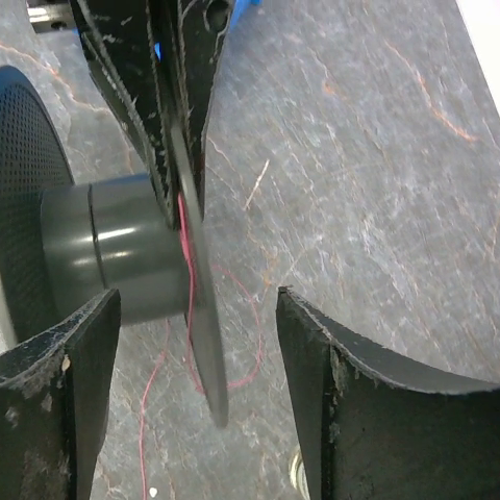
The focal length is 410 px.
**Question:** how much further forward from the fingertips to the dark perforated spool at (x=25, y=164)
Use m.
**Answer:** Still 0.068 metres.

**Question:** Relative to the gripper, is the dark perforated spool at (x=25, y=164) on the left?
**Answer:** yes

